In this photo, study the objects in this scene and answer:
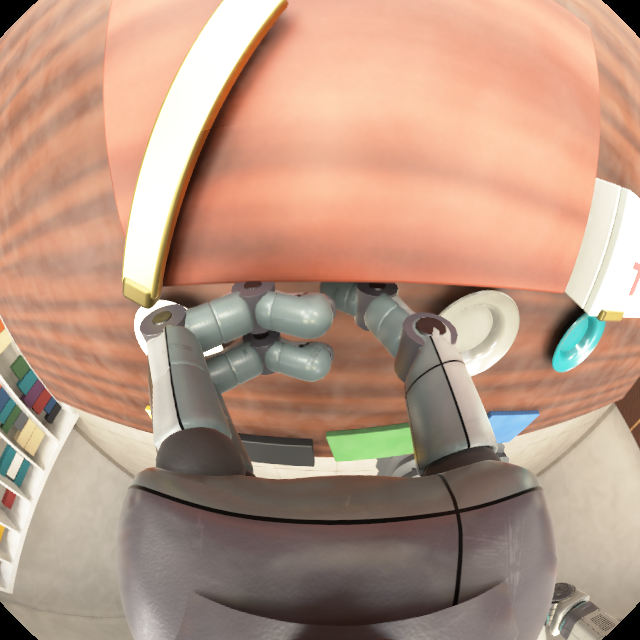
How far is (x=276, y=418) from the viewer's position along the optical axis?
0.310 m

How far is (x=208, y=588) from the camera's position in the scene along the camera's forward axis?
16 millimetres

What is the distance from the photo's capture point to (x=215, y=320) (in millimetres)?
78

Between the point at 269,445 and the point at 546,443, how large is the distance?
390.8 cm

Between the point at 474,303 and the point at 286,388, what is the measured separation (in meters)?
0.204

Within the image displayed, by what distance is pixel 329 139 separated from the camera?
0.062 metres

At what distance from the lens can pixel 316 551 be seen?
0.021 meters

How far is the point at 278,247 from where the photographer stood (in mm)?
83

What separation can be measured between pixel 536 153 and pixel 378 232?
0.069m

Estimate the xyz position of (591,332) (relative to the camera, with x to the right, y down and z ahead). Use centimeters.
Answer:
(34.5, 1.6, 19.5)

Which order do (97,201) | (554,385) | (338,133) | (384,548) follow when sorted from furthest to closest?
(554,385)
(97,201)
(338,133)
(384,548)

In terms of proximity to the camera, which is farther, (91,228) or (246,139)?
(91,228)

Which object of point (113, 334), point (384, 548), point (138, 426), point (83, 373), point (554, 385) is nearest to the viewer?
point (384, 548)

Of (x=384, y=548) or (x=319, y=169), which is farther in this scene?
(x=319, y=169)

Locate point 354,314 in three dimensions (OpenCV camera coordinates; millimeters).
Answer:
(15, -2, 114)

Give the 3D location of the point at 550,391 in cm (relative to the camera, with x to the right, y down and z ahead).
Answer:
(36.4, 11.3, 27.9)

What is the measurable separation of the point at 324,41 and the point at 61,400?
0.815 m

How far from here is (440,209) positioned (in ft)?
0.235

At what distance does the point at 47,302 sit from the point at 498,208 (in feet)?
1.557

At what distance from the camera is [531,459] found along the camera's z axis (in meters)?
2.500

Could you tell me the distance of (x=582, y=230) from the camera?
6.5 cm

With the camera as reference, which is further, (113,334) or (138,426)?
(138,426)

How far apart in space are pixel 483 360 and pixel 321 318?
213 millimetres
